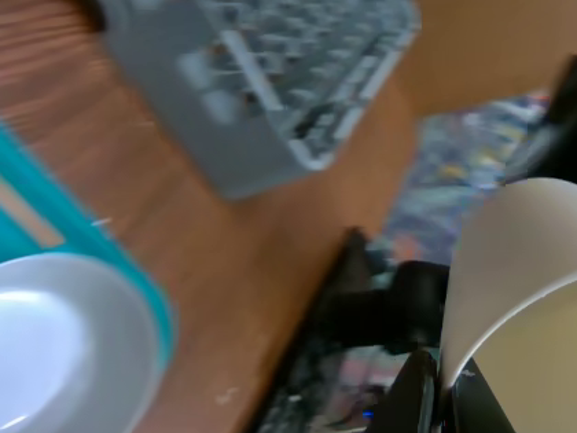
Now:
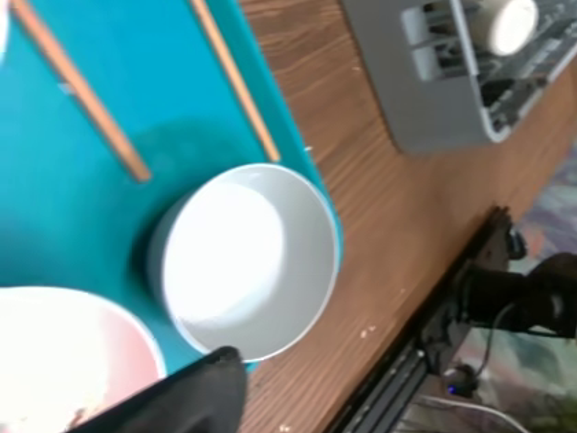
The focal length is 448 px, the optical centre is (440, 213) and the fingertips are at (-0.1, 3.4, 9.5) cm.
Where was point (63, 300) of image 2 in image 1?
out of view
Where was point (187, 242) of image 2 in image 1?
out of view
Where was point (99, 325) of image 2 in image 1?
out of view
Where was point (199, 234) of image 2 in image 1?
out of view
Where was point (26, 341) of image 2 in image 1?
out of view
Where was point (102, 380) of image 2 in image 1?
out of view
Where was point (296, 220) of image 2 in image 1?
[94, 305]
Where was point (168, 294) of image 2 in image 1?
out of view
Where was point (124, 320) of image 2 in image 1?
out of view
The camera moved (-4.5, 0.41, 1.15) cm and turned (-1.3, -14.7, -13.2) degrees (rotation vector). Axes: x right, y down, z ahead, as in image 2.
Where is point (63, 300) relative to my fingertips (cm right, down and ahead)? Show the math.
Same point in image 1: out of view, so can't triangulate
Estimated depth ≈ 19.5 cm
Right of the camera ≈ -16.6 cm
Down from the camera ≈ 3.8 cm
Offset = (right, down, depth) − fingertips = (-16.6, 3.8, 19.5) − (-0.1, 3.4, 9.5) = (-16.5, 0.4, 10.0) cm
Between the fingers? no
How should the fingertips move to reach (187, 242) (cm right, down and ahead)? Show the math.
Same point in image 1: out of view, so can't triangulate
Estimated depth ≈ 27.5 cm
Right of the camera ≈ -15.7 cm
Down from the camera ≈ 1.8 cm
Offset = (right, down, depth) − fingertips = (-15.7, 1.8, 27.5) − (-0.1, 3.4, 9.5) = (-15.6, -1.6, 18.0) cm
Between the fingers? no
